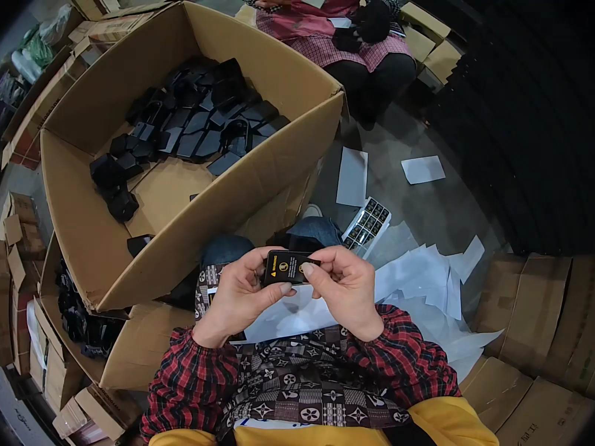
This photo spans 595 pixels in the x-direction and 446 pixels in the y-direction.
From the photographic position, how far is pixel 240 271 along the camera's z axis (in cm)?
22.8

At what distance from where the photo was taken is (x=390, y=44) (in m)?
0.43

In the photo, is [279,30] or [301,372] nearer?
[301,372]

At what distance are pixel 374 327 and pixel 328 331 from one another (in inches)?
6.55

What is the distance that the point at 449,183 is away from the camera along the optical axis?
876 millimetres

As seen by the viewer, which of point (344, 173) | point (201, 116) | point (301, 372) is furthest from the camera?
point (344, 173)

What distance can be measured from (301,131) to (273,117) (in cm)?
27.0

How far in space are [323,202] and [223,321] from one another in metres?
0.66

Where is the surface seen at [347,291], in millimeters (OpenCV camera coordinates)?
(52, 69, 224)

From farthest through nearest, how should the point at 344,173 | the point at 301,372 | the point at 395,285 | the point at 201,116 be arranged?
the point at 344,173 → the point at 395,285 → the point at 201,116 → the point at 301,372

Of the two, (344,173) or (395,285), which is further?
(344,173)

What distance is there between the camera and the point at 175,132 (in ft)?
1.68

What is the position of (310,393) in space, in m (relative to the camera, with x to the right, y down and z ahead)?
(0.017, 0.201, 0.216)

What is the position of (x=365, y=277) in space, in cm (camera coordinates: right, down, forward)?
(6.9, 5.5, 22.0)

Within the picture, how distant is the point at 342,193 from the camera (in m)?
0.84

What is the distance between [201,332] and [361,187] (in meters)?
0.76

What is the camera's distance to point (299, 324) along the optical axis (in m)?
0.36

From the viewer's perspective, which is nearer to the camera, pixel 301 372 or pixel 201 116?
pixel 301 372

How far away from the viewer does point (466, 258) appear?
0.84 metres

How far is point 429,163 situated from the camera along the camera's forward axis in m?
0.89

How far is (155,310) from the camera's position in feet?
1.82

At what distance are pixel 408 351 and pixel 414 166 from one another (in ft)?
2.78

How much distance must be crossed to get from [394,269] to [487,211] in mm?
617
